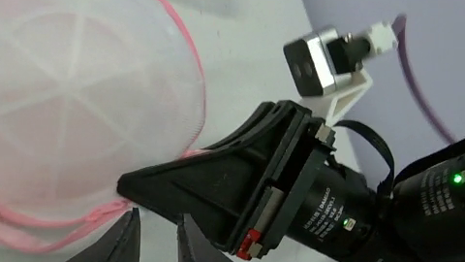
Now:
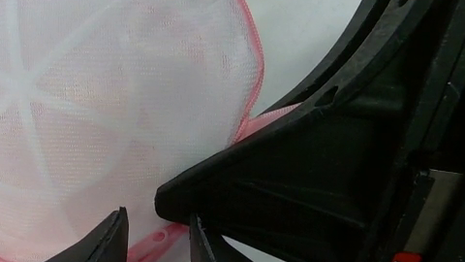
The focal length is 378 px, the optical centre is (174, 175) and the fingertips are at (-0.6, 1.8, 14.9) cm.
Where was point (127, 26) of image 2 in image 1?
[150, 78]
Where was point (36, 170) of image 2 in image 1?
[58, 145]
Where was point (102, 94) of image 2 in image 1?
[119, 111]
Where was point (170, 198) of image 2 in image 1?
[129, 182]
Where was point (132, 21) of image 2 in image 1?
[152, 77]
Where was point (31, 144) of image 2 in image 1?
[63, 128]
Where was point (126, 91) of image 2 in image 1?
[134, 115]
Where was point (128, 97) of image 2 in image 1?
[134, 118]
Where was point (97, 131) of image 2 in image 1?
[108, 132]
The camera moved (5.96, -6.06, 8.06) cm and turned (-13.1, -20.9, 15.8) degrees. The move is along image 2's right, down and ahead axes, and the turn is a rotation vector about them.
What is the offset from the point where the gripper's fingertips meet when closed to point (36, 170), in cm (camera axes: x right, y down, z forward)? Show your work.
Same point in image 1: (58, 145)
Lens distortion: small
Corrected for the turn = (58, 145) rotated by (13.1, 20.9, -15.8) degrees = (181, 73)
Parallax in x = 181 - 36 = 145 px
Pixels from centre = 181 - 174 = 7 px
Depth = (focal length · move right - pixels from centre · move ahead) / parallax = (378 · 5.96 - 7 · 8.06) / 145 = (2252.88 - 56.42) / 145 = 2196.46 / 145 = 15.1 cm
Right of the camera = (x - centre x) · depth / focal length = (36 - 174) · 15.1 / 378 = -5.5 cm
Down from the camera = (y - centre y) · depth / focal length = (170 - 175) · 15.1 / 378 = -0.2 cm
Offset = (right, down, depth) - fingertips = (-5.5, -0.2, 15.1) - (-0.6, 1.8, 14.9) = (-4.9, -2.0, 0.2) cm
Would the fingertips close on that exact spot? no
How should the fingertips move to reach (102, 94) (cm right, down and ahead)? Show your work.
Same point in image 1: (119, 111)
Lens distortion: small
Corrected for the turn = (119, 111) rotated by (13.1, 20.9, -15.8) degrees = (229, 16)
Parallax in x = 229 - 102 = 127 px
Pixels from centre = 229 - 174 = 55 px
Depth = (focal length · move right - pixels from centre · move ahead) / parallax = (378 · 5.96 - 55 · 8.06) / 127 = (2252.88 - 443.3) / 127 = 1809.58 / 127 = 14.2 cm
Right of the camera = (x - centre x) · depth / focal length = (102 - 174) · 14.2 / 378 = -2.7 cm
Down from the camera = (y - centre y) · depth / focal length = (94 - 175) · 14.2 / 378 = -3.0 cm
Offset = (right, down, depth) - fingertips = (-2.7, -3.0, 14.2) - (-0.6, 1.8, 14.9) = (-2.1, -4.8, -0.7) cm
Would the fingertips close on that exact spot? no
